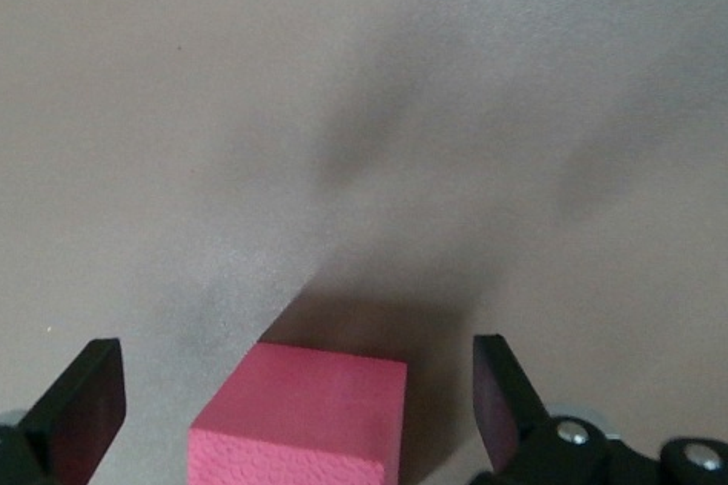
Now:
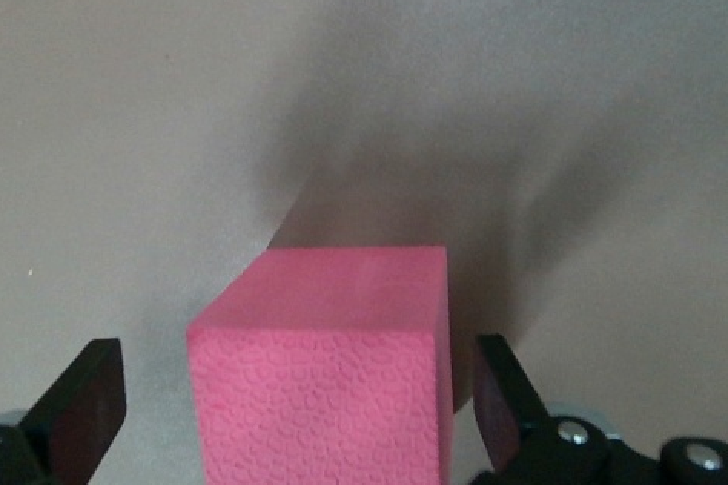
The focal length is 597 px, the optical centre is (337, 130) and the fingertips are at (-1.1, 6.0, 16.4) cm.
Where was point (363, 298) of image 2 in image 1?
[332, 416]
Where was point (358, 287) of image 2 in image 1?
[330, 403]
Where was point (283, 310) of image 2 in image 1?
[267, 420]
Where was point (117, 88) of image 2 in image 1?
[146, 187]
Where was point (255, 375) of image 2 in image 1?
[239, 473]
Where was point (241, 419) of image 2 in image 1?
out of view
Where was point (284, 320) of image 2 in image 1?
[267, 431]
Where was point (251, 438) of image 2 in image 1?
out of view
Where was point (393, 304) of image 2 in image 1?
[356, 426]
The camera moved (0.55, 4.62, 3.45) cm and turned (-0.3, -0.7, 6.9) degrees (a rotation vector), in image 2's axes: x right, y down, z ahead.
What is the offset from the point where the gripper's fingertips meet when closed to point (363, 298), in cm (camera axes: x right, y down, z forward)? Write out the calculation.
In image 1: (332, 416)
Lens distortion: small
Without the rotation = (332, 416) rotated by (0.3, 0.7, -6.9) degrees = (373, 410)
Parallax in y = 410 - 298 = 112 px
Pixels from centre = 410 - 130 = 280 px
Depth = (focal length * move down - pixels from centre * move ahead) / parallax = (597 * 4.62 - 280 * 3.45) / 112 = (2758.14 - 966) / 112 = 1792.14 / 112 = 16.0 cm
Right of the camera = (x - centre x) * depth / focal length = (363 - 337) * 16.0 / 597 = 0.7 cm
Down from the camera = (y - centre y) * depth / focal length = (298 - 130) * 16.0 / 597 = 4.5 cm
From the fingertips = (right, down, depth) - fingertips = (0.7, 4.5, 16.0) - (-1.1, 6.0, 16.4) = (1.8, -1.5, -0.4) cm
Is that point where the fingertips would close? maybe
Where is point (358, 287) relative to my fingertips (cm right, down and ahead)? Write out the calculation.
In image 1: (330, 403)
Lens distortion: small
Without the rotation = (330, 403) rotated by (0.3, 0.7, -6.9) degrees = (370, 398)
Parallax in y = 398 - 287 = 111 px
Pixels from centre = 398 - 130 = 268 px
Depth = (focal length * move down - pixels from centre * move ahead) / parallax = (597 * 4.62 - 268 * 3.45) / 111 = (2758.14 - 924.6) / 111 = 1833.54 / 111 = 16.5 cm
Right of the camera = (x - centre x) * depth / focal length = (358 - 337) * 16.5 / 597 = 0.6 cm
Down from the camera = (y - centre y) * depth / focal length = (287 - 130) * 16.5 / 597 = 4.3 cm
From the fingertips = (right, down, depth) - fingertips = (0.6, 4.3, 16.5) - (-1.1, 6.0, 16.4) = (1.7, -1.7, 0.1) cm
Is that point where the fingertips would close? maybe
